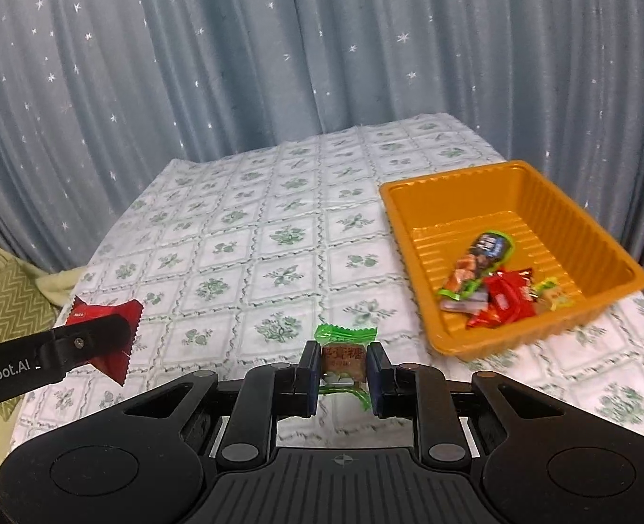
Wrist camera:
distance from camera to the orange tray at x=594, y=241? Reply in plain English.
Its depth is about 28.1 cm.

what is distance of the green wrapper at x=344, y=359 to the camera
Reply in plain English.
Looks like 12.9 cm.

Depth of the spot at pixel x=287, y=82 from the viewer? Reply in plain English.
79.2 cm or so.

nearer the camera? the spot at pixel x=320, y=227 or the spot at pixel x=567, y=193
Reply in plain English.
That's the spot at pixel x=320, y=227.

Could you figure out which of the spot at pixel x=442, y=358 and the spot at pixel x=342, y=318 is farther away? Reply in plain English.
It's the spot at pixel x=342, y=318.

